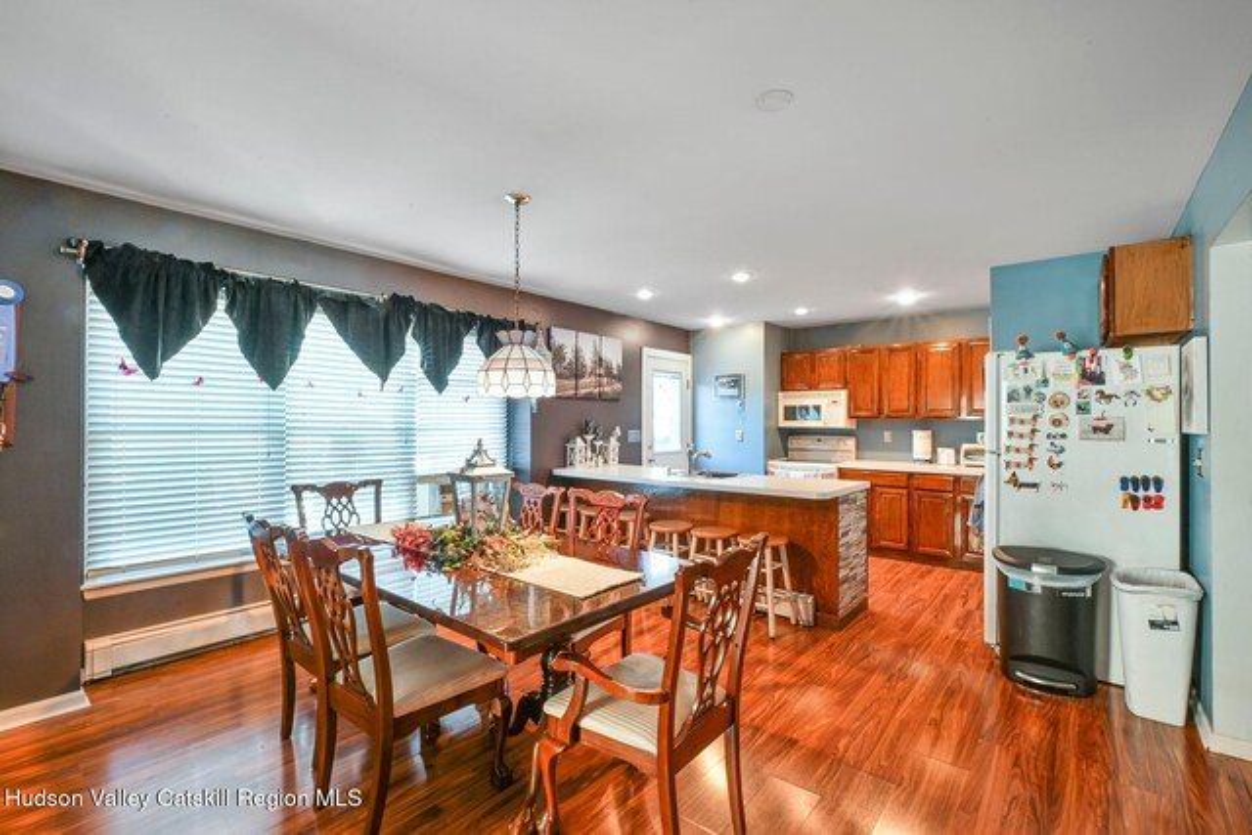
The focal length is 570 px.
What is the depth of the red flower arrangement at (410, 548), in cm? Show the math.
Edges: (412, 521), (412, 568)
True span ≈ 20.3 cm
Span in pixels = 568 − 521 = 47 px
Distance = focal length × true span / span in pixels = 570 × 20.3 / 47 = 246.2 cm
